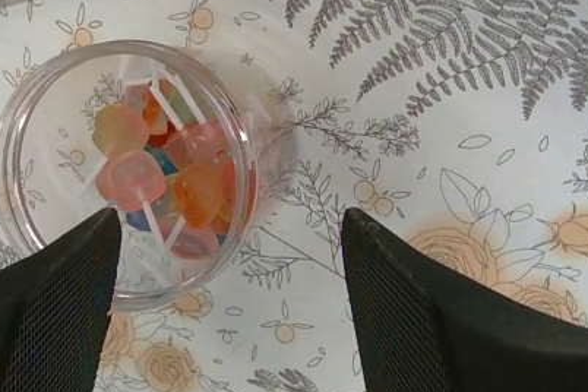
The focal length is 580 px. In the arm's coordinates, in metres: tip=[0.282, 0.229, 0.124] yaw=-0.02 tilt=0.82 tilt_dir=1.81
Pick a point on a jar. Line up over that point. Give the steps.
Jar: pixel (47, 158)
Going straight down, the gripper lands at: (246, 208)
Offset right in the picture ≈ -0.127 m
Offset up in the picture ≈ 0.001 m
Picture right, in the arm's axes = (cos(yaw), sin(yaw)) = (cos(-0.02), sin(-0.02)) = (1.000, -0.020)
Picture up, in the arm's axes = (-sin(yaw), cos(yaw)) = (0.020, 1.000)
Move = offset right × picture right + offset up × picture up = -0.127 × (1.000, -0.020) + 0.001 × (0.020, 1.000) = (-0.127, 0.004) m
New position = tip + move = (0.282, 0.229) + (-0.127, 0.004) = (0.155, 0.233) m
Length of the move = √((-0.127)² + 0.004²) = 0.127 m
Already lined up (within 0.02 m)? 0.127 ≥ 0.02, so no
